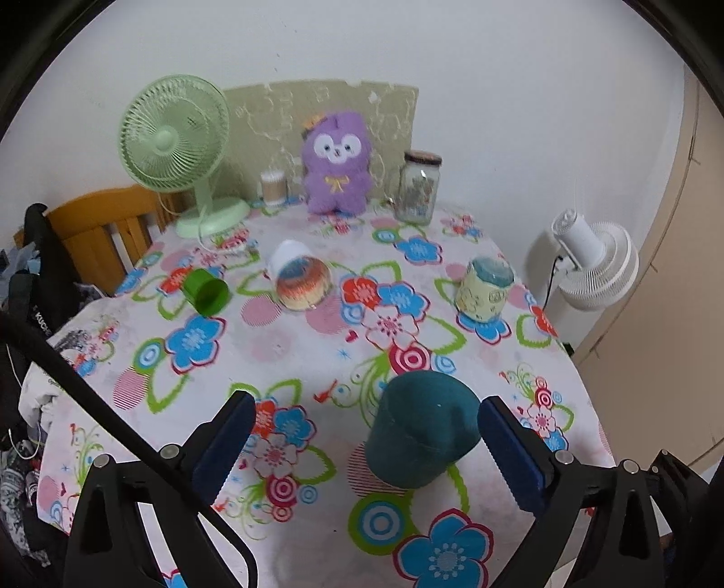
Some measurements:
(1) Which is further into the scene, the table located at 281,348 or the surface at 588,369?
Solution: the surface at 588,369
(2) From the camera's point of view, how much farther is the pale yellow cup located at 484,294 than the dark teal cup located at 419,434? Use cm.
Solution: approx. 18 centimetres
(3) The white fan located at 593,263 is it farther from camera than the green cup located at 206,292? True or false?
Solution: true
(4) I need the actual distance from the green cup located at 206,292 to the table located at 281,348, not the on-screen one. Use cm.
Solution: approx. 13 centimetres
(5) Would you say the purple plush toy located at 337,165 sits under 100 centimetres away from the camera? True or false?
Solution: true
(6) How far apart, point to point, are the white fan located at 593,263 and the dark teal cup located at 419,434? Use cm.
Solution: approx. 74 centimetres
